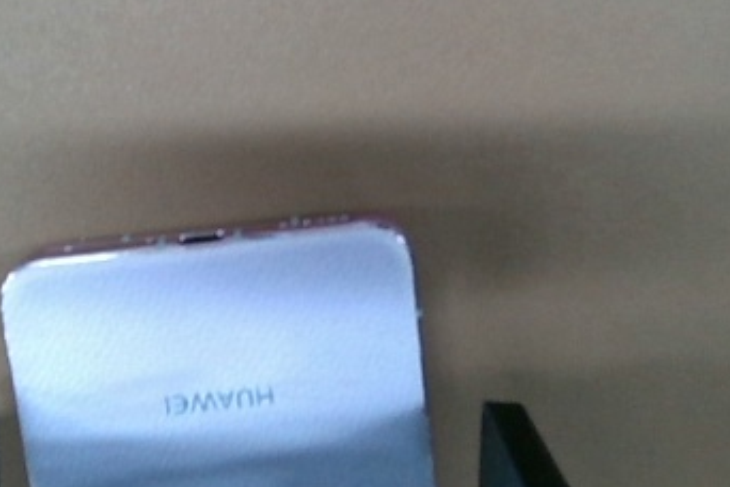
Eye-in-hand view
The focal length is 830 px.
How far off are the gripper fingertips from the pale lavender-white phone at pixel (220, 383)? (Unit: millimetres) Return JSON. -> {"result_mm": 23}
